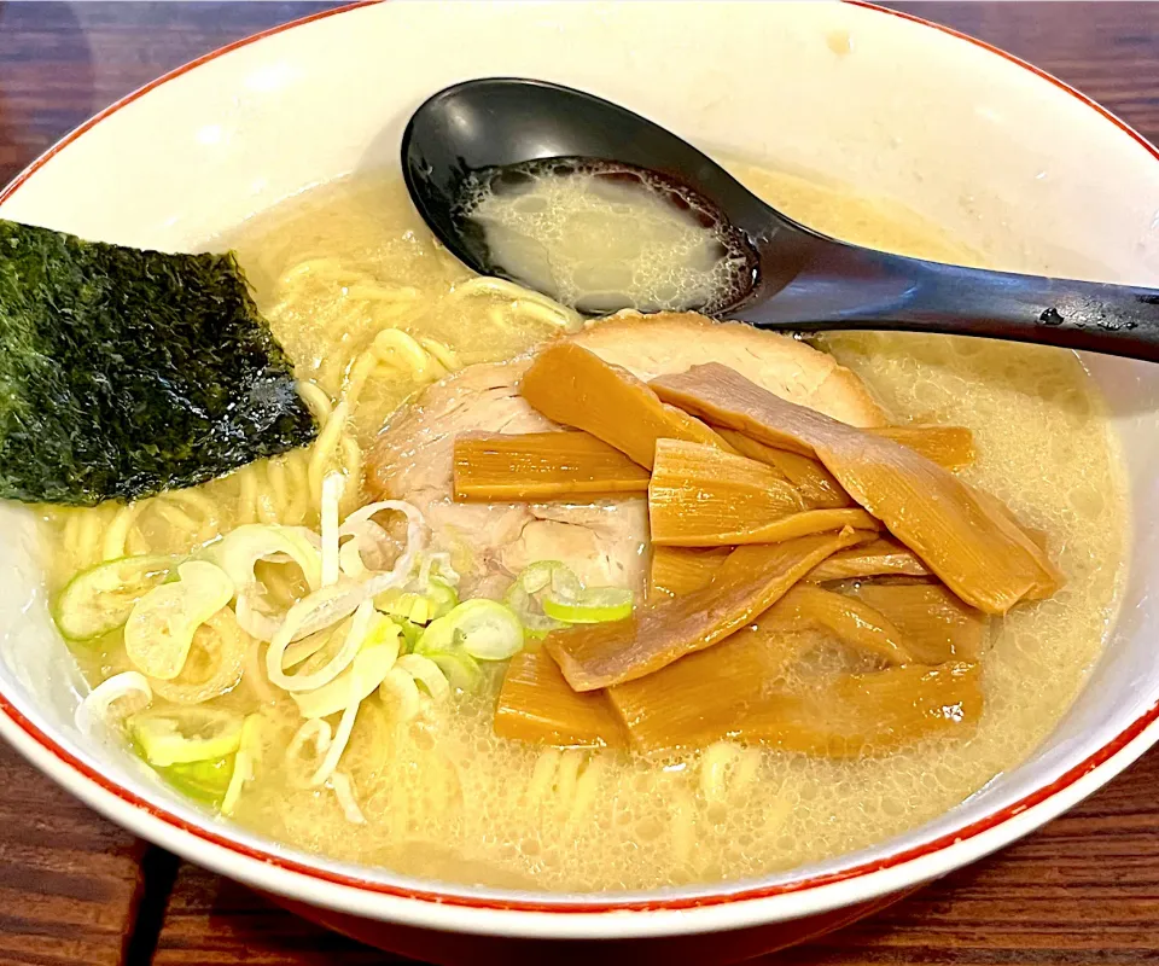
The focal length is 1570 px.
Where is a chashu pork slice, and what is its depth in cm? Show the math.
Pixel: (592, 523)
Edges: (374, 498), (827, 356)
Apparent size = √((827 − 374)² + (498 − 356)²) = 475 px
Physical size ≈ 7.9 cm
Distance from the camera = focal length × physical size ÷ apparent size = 1570 × 7.9 ÷ 475 = 26.1 cm
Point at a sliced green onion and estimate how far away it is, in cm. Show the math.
Pixel: (108, 594)
Edges: (57, 626), (174, 557)
Apparent size = √((174 − 57)² + (626 − 557)²) = 136 px
Physical size ≈ 2.1 cm
Distance from the camera = focal length × physical size ÷ apparent size = 1570 × 2.1 ÷ 136 = 24.2 cm
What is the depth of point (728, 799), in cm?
22.0
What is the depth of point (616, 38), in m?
0.299
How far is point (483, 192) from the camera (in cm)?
30.1
